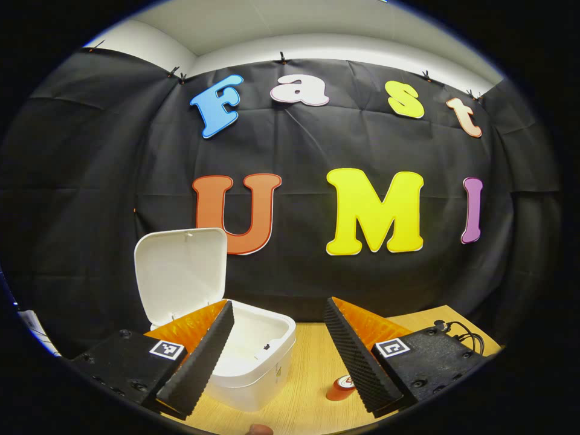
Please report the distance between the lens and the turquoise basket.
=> not found
Locate the bin and estimate the distance from the camera (cm).
=> [259, 356], 19.7 centimetres
